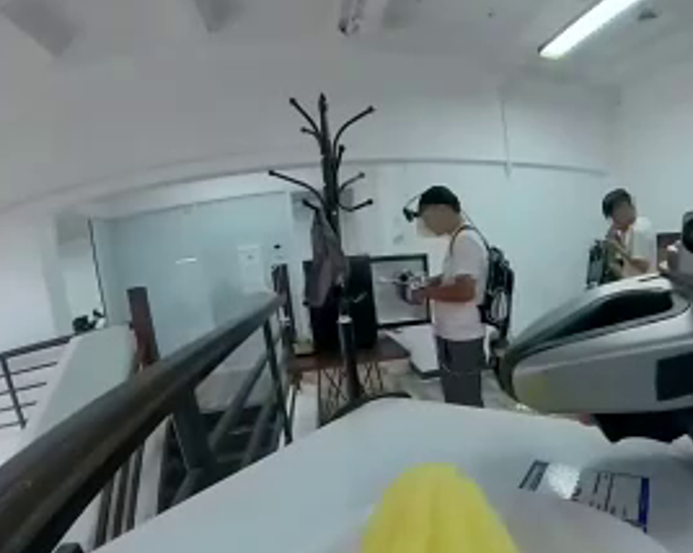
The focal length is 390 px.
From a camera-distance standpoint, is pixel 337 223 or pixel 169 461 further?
pixel 169 461

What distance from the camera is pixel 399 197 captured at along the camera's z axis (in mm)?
3896

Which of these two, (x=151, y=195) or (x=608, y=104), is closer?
(x=608, y=104)

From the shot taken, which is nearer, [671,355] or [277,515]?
[671,355]

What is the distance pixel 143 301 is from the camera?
3.564 meters

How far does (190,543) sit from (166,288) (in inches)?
206.09

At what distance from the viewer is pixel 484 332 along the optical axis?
1.866m

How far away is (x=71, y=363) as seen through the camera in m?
2.465

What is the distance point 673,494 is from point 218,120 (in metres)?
4.116

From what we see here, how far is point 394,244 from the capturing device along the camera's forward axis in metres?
3.977

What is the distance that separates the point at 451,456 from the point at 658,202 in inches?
172.91

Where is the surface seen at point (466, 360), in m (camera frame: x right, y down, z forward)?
(0.583, 0.395, 1.822)

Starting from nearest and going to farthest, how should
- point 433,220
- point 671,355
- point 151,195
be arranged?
1. point 671,355
2. point 433,220
3. point 151,195

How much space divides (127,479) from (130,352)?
1.136 meters

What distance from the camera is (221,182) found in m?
4.900

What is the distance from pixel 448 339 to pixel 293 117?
2.758 metres

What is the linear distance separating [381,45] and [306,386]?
3287 mm

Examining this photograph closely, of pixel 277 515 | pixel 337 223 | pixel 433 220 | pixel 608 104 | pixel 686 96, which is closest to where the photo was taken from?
pixel 277 515

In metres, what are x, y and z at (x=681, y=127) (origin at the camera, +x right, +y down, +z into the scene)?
(2.971, -1.649, 2.963)

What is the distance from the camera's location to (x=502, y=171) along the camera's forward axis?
3841 mm

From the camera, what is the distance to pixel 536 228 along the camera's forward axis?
385.9cm

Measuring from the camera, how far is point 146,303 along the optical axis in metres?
3.581

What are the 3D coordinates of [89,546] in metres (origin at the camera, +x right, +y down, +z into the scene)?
(-1.675, 1.479, 1.868)
